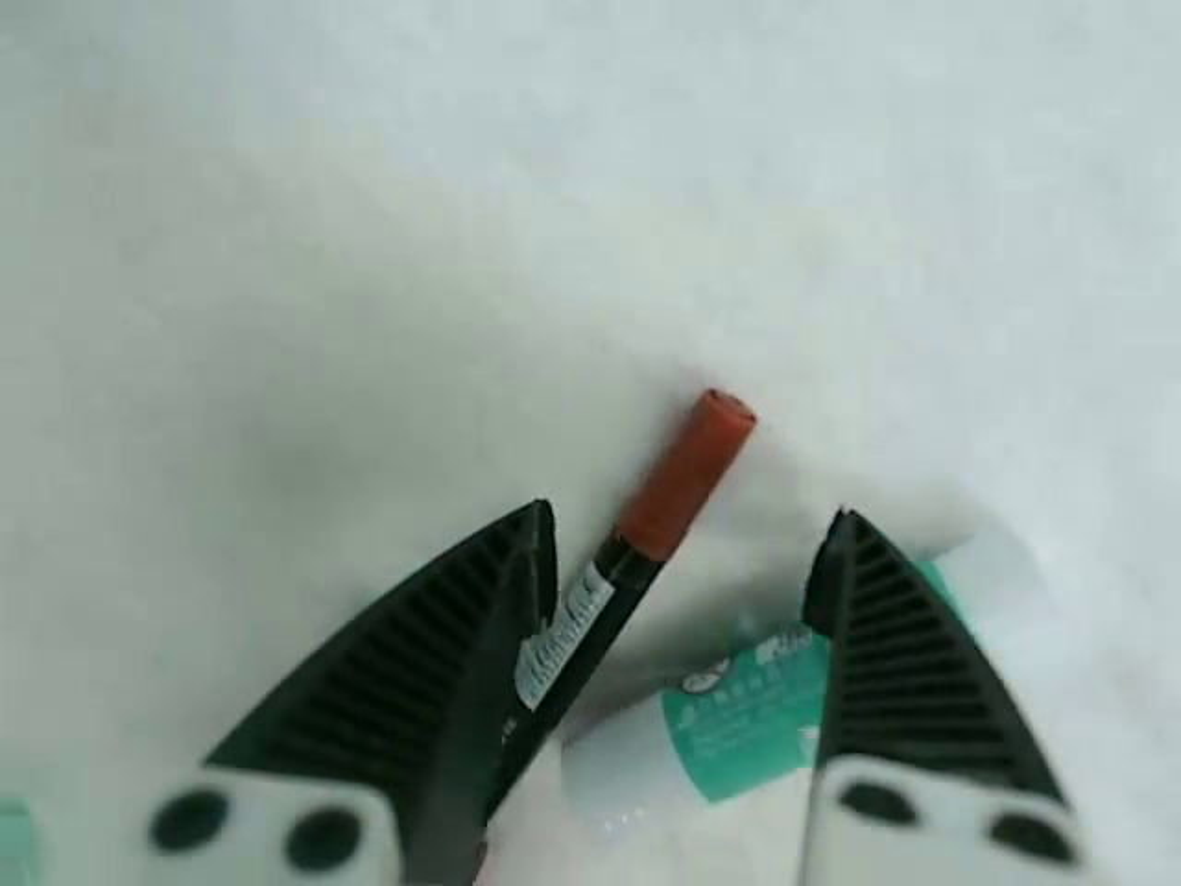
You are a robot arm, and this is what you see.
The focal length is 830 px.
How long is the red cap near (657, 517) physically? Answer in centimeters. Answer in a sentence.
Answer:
In the real world, the longest dimension of the red cap near (657, 517) is about 3.2 cm.
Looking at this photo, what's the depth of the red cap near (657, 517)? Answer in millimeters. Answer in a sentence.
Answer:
Relative to the camera, the red cap near (657, 517) sits at a depth of 144 mm.
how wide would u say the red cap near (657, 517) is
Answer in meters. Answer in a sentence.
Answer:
A grasp on the red cap near (657, 517) requires a jaw opening of about 0.010 m.
